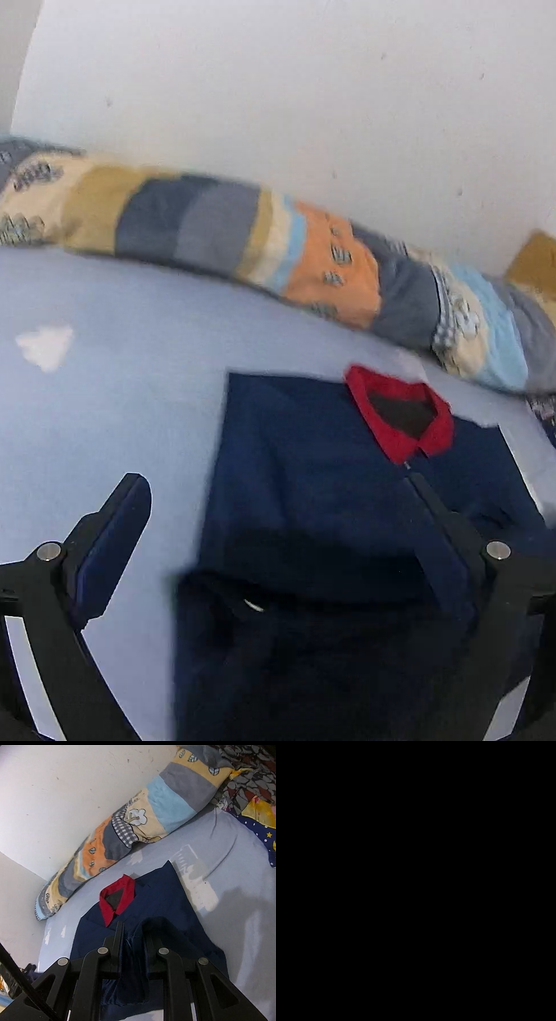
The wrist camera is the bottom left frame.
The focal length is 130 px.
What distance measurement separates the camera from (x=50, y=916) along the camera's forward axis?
97.3cm

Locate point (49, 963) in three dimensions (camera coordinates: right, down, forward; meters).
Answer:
(-0.617, 0.557, 0.627)

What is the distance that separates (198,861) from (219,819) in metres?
0.193

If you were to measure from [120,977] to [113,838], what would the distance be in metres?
0.517

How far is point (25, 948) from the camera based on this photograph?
0.767 m

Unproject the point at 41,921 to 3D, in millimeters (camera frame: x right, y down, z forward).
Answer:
(-1007, 391, 1061)

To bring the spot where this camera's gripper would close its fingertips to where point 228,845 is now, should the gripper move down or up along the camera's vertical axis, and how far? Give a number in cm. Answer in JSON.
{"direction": "up", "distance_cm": 15.0}

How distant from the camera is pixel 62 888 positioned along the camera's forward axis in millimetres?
759

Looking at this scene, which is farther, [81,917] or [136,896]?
[81,917]

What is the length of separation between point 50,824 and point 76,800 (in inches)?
13.25

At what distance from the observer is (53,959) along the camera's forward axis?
23.78 inches

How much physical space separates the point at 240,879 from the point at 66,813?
3.914 ft

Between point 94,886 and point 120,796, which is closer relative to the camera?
point 94,886

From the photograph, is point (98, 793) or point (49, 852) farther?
point (49, 852)

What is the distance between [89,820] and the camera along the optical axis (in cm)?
96.7

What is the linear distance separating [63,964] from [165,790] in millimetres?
560

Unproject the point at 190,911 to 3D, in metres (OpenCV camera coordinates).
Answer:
(0.112, 0.058, 0.256)

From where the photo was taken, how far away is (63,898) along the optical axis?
0.814 metres

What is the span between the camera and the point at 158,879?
14.43 inches

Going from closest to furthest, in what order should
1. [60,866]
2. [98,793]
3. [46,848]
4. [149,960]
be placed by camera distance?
[149,960] → [98,793] → [46,848] → [60,866]

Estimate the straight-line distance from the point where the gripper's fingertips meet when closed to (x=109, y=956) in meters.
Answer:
0.057

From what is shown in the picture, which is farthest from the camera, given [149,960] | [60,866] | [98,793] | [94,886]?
[60,866]

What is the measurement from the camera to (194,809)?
14.44 inches

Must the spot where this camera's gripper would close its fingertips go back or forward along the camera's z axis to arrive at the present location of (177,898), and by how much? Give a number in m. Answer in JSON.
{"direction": "forward", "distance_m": 0.167}

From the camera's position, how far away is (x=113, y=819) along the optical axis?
52.6cm

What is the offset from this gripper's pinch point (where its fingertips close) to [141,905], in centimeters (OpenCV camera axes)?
(1.5, 1.8, 23.7)

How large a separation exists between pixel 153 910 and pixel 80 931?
369 millimetres
